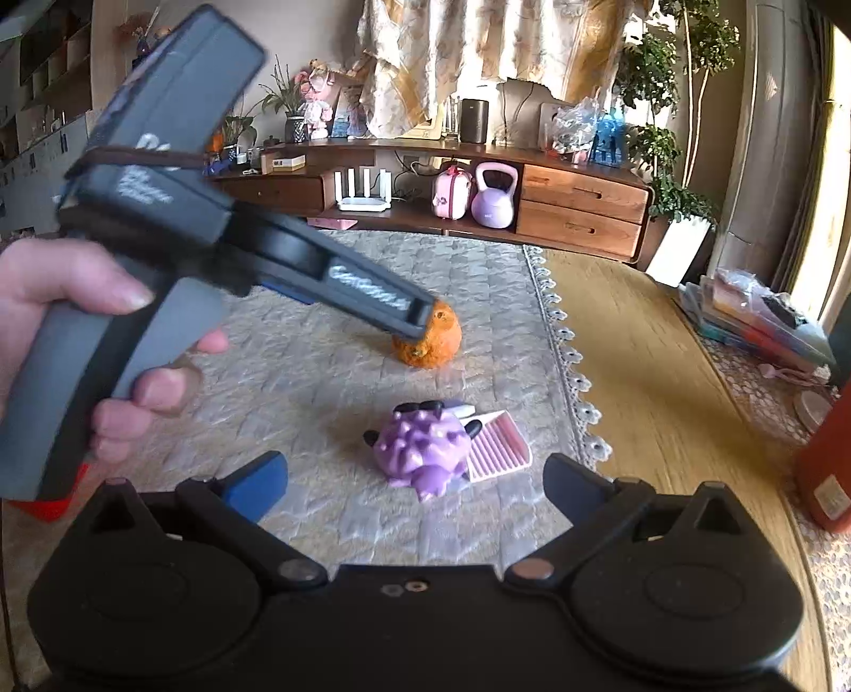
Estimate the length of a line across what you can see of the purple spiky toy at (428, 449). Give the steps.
Real size ≈ 4.8 cm
Edge pixels: (384, 427), (465, 469)
Size in the image = sqrt((465 - 384)^2 + (469 - 427)^2) = 91 px
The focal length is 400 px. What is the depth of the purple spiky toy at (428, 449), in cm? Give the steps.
Distance from the camera = focal length * real size / size in the image = 400 * 4.8 / 91 = 21.1 cm
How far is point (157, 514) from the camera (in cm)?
7.4
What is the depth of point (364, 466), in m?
0.23
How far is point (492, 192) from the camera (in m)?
1.45
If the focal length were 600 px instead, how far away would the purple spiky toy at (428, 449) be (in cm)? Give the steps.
Distance from the camera = focal length * real size / size in the image = 600 * 4.8 / 91 = 31.6 cm
